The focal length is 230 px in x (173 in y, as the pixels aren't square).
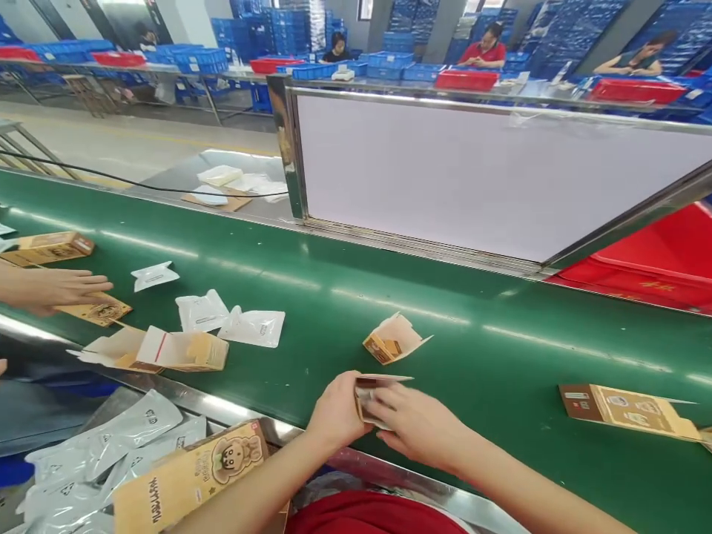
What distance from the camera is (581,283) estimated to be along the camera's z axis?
0.79m

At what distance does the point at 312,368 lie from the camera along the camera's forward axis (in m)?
0.49

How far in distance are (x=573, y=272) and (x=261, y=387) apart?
919 mm

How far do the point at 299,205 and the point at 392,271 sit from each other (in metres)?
0.44

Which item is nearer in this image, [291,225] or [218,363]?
[218,363]

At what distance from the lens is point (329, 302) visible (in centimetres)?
60.9

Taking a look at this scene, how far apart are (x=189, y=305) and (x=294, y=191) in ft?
1.65

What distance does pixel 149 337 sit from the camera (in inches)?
13.73

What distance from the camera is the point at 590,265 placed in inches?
27.87

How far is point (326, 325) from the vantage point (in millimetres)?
557

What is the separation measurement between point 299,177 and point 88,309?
2.123 ft

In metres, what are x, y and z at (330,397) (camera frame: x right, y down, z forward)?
(-0.038, 0.253, 0.335)

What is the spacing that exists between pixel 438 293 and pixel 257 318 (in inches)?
27.25

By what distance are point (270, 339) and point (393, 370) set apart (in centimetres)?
28.3

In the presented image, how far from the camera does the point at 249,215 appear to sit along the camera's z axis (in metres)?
0.86

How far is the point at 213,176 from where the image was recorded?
100.8 cm

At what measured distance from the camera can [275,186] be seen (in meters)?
1.00

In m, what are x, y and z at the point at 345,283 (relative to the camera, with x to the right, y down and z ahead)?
(-0.045, 0.093, 0.960)

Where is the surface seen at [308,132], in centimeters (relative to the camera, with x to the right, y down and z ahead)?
(-12.5, -46.2, 60.4)
